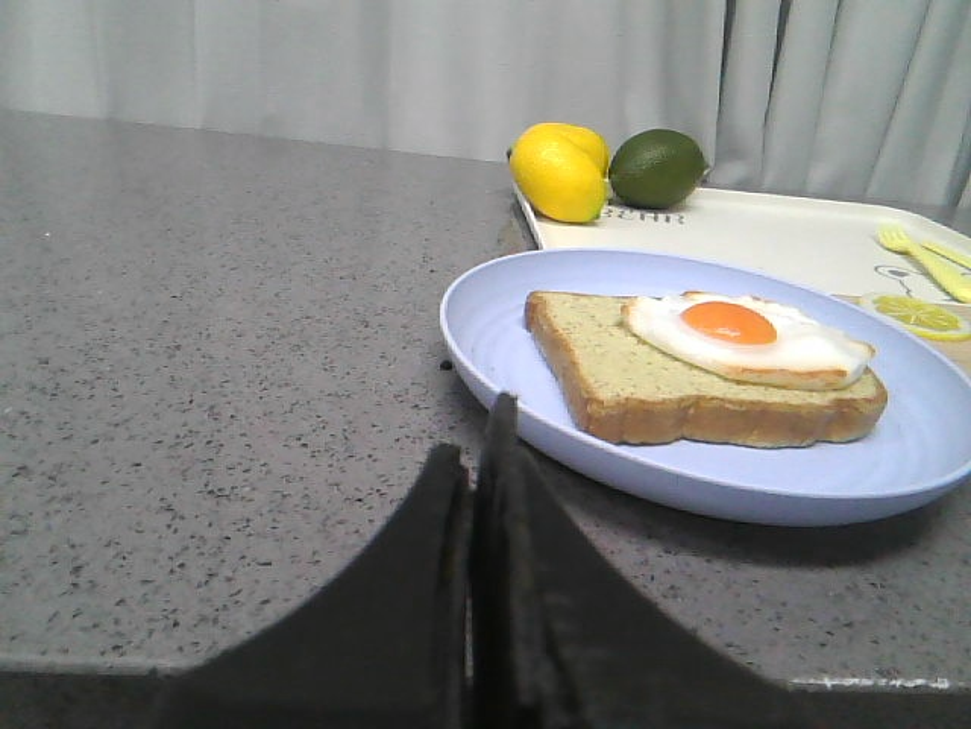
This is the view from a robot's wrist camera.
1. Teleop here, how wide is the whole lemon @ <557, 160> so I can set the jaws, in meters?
0.072 meters
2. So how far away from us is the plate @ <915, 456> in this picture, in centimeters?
29.4 centimeters
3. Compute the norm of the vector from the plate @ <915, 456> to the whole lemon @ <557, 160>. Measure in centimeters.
32.9 centimeters
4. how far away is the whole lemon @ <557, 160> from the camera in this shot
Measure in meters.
0.548 meters
